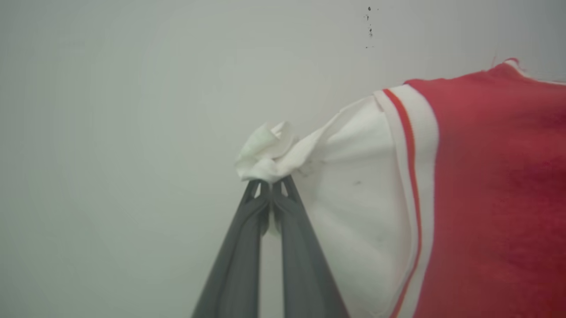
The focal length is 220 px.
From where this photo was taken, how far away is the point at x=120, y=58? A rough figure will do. approximately 264 millimeters
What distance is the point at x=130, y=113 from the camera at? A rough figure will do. approximately 275 millimeters
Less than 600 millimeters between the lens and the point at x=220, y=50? yep
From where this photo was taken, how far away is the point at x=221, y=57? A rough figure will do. approximately 278 millimeters
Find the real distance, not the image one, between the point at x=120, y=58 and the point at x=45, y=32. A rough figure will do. approximately 101 millimeters
